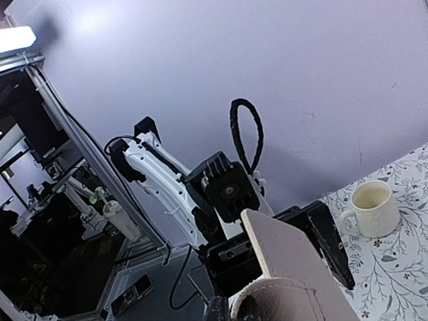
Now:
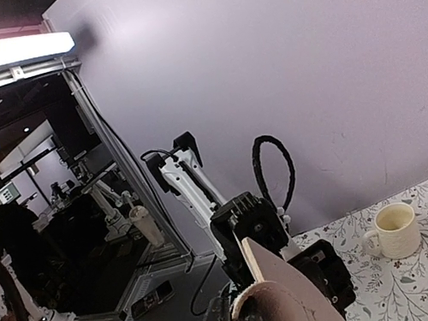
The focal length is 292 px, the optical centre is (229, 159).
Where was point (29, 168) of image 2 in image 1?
[4, 172]
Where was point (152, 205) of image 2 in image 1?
[124, 199]
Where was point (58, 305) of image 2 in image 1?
[43, 309]
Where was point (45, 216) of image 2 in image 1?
[23, 220]
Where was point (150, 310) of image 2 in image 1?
[130, 306]
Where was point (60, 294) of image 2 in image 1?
[44, 298]
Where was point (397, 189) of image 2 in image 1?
[373, 168]
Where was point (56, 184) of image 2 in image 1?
[31, 186]
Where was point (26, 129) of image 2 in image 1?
[0, 133]
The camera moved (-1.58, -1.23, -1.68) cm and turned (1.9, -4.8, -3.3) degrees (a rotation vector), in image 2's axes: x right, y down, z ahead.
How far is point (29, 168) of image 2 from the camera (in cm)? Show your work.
Same point in image 1: (4, 172)
Lens distortion: too large to triangulate
Depth ≈ 336.8 cm
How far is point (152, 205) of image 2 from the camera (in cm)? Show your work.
Same point in image 1: (124, 199)
Lens distortion: too large to triangulate
Depth ≈ 86.7 cm
